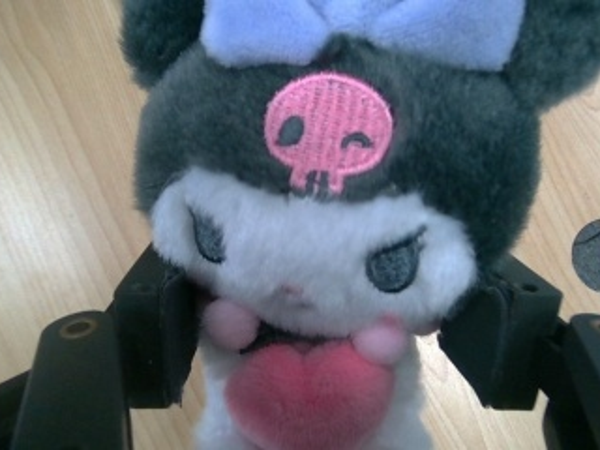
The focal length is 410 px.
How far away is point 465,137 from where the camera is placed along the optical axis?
2.55 inches

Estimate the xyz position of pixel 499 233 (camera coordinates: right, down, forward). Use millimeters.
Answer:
(34, 1, 72)

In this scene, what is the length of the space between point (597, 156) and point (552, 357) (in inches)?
10.49

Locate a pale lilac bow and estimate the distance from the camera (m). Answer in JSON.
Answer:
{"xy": [360, 29], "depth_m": 0.063}

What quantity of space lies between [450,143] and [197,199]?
0.140 feet

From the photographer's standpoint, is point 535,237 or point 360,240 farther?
point 535,237

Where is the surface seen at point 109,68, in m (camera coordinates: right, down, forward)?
(-0.128, -0.106, 0.267)

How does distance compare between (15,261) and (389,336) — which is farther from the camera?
(15,261)

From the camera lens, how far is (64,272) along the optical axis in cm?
26.0

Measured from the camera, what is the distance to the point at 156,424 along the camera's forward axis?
0.256m

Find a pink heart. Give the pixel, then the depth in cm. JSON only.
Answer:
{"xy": [308, 389], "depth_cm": 7.4}

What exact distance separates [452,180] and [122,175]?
0.245m

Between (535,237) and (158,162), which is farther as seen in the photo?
(535,237)

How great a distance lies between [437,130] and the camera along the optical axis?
64mm

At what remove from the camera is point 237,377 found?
0.255 ft

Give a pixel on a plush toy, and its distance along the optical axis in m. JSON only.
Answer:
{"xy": [323, 233], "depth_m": 0.068}

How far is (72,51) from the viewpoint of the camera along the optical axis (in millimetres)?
267

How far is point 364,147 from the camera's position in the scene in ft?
0.211

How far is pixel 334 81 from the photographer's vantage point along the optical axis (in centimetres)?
6.3

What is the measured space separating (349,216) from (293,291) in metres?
0.017
